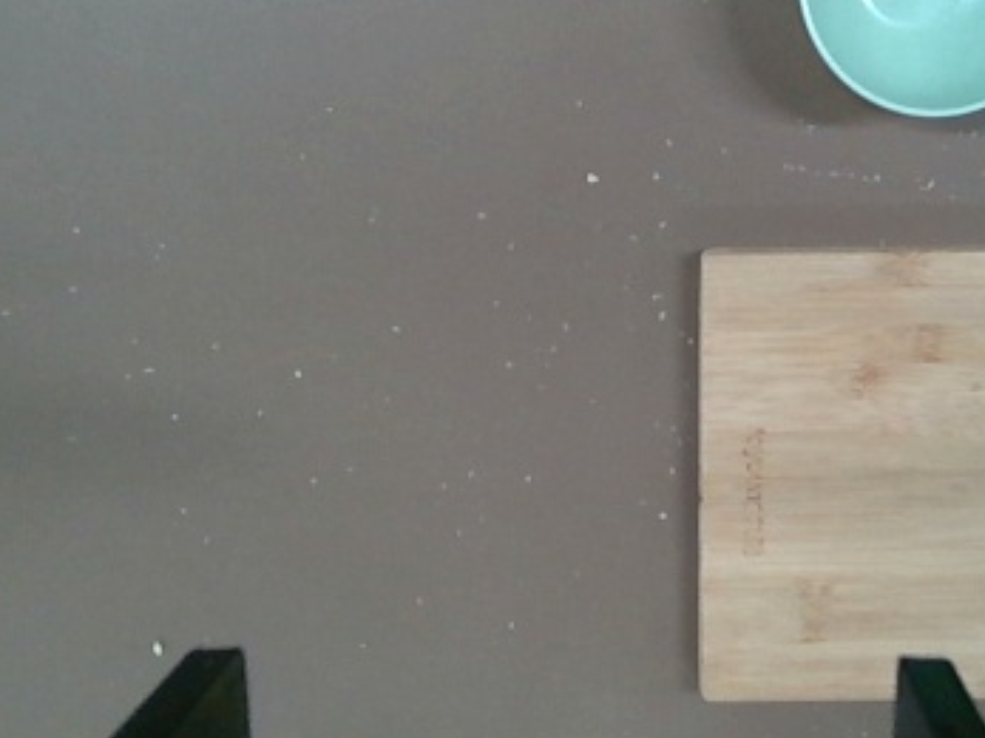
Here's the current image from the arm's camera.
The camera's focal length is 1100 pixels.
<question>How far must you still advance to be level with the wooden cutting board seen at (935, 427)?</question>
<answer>Looks like 37.0 cm.</answer>
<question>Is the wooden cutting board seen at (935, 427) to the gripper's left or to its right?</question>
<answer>That's right.</answer>
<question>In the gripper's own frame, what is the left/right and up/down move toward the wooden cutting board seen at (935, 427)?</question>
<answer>Move the gripper 15.2 cm to the right and 5.4 cm down.</answer>
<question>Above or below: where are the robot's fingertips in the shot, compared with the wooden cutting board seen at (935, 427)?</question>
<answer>In the shot, the robot's fingertips are below the wooden cutting board seen at (935, 427).</answer>
